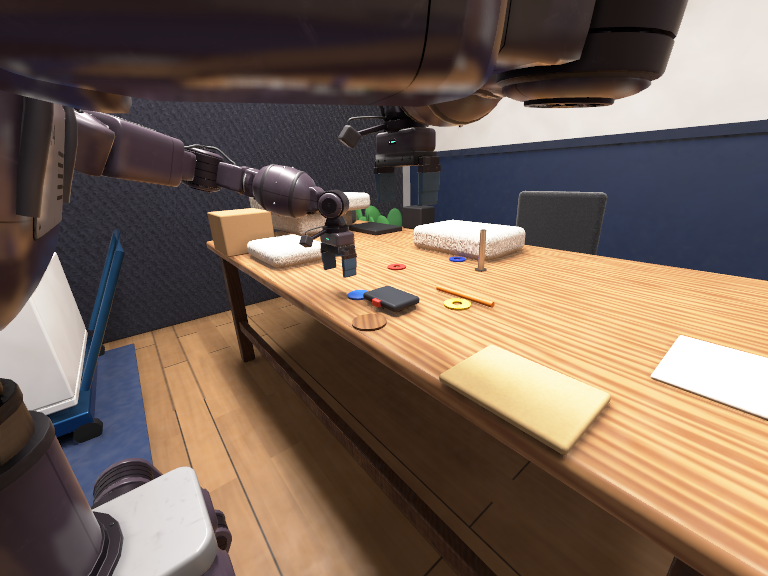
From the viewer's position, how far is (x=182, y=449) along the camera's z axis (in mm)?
1375

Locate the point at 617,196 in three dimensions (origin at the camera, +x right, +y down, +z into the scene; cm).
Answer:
(168.0, -65.8, 230.7)

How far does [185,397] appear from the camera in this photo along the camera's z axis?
5.589 feet

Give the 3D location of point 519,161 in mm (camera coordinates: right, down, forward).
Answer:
(1179, -1100, 2789)

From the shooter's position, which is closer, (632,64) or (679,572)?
(632,64)

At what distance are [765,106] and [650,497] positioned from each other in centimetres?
258.5

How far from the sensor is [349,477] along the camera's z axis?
4.002 ft

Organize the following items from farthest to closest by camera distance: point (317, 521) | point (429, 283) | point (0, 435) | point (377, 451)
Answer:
point (377, 451)
point (317, 521)
point (429, 283)
point (0, 435)

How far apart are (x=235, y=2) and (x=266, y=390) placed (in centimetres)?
186.6

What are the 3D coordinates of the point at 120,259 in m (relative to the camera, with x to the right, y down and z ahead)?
(-1.146, -0.124, 1.395)

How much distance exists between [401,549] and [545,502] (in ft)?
1.705

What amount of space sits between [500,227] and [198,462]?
1559mm

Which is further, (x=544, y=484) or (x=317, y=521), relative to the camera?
(x=544, y=484)

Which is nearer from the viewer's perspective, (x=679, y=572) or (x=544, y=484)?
(x=679, y=572)

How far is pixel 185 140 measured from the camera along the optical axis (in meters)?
2.305

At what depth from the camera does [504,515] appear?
3.496 ft

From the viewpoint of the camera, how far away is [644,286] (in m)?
0.898

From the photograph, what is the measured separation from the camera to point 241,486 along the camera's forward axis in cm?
120.0

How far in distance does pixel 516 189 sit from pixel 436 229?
6.309ft

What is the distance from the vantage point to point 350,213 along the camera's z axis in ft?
6.408

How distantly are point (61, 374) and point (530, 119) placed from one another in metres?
3.404

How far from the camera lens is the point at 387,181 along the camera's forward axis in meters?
0.587

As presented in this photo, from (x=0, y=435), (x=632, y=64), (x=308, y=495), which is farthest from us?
(x=308, y=495)
